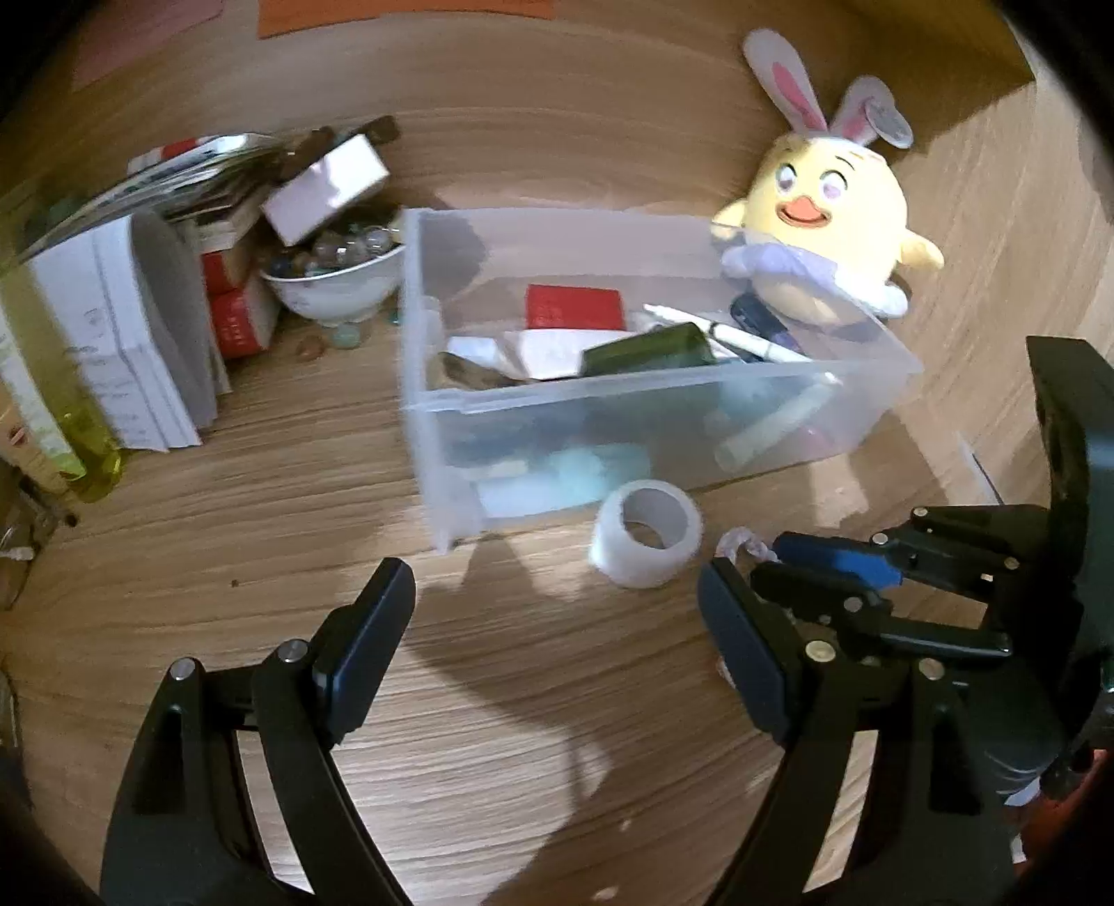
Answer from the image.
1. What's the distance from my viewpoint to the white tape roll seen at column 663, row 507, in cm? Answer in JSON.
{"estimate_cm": 16.3}
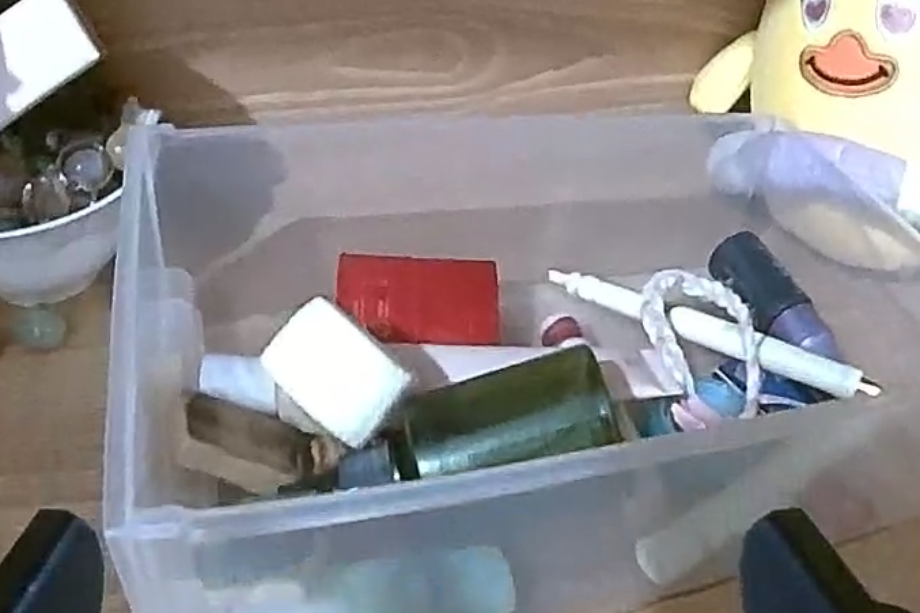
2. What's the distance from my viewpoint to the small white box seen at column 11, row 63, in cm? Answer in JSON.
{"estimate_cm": 25.4}
